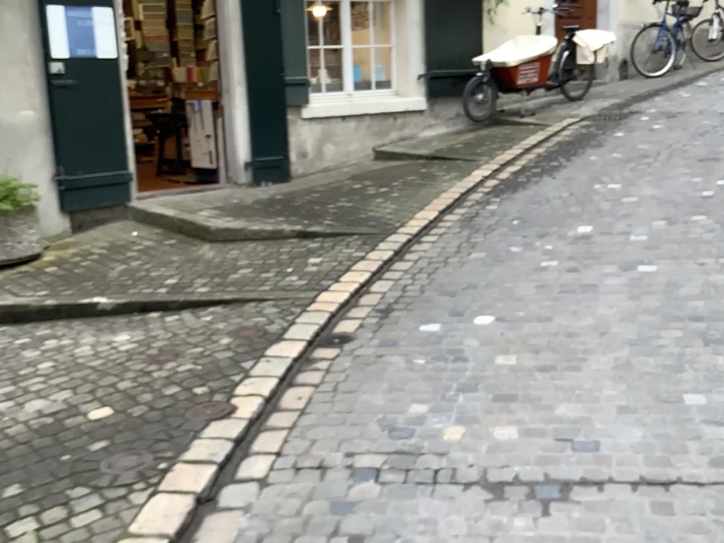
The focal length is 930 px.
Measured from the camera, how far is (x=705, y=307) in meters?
4.46

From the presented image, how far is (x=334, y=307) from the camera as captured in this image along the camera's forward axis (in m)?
4.99

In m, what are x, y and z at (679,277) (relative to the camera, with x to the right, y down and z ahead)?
(1.68, 0.03, 4.93)

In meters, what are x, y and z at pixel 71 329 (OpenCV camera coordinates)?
(-1.56, 0.31, 4.98)

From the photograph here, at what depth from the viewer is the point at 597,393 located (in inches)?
144

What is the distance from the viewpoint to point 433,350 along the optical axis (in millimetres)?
4292

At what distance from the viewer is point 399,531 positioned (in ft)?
9.28

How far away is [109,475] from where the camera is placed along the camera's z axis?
324cm

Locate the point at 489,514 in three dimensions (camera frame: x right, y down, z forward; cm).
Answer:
(39, 75, 288)

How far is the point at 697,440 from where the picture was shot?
10.5ft

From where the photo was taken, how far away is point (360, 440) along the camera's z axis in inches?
136

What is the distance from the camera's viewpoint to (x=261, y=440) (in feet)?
11.5
